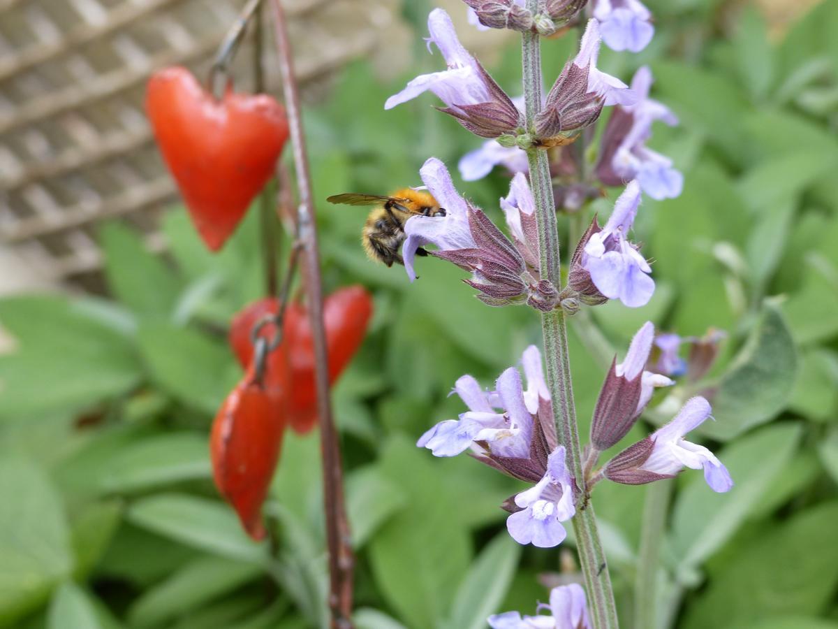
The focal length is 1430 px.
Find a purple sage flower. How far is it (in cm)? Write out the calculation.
Location: (479, 244)
Endpoints: (420, 175), (554, 307)
Size in the image = √((554 − 420)² + (307 − 175)²) = 188 px
Real size ≈ 2.7 cm
Distance = focal length × real size / size in the image = 1430 × 2.7 / 188 = 20.5 cm
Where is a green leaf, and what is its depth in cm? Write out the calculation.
Location: (734, 504)
Endpoints: (675, 555), (791, 424)
Size in the image = √((791 − 675)² + (555 − 424)²) = 175 px
Real size ≈ 3.8 cm
Distance = focal length × real size / size in the image = 1430 × 3.8 / 175 = 31.1 cm
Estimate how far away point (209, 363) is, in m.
0.407
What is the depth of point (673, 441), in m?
0.206
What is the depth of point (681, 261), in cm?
38.8
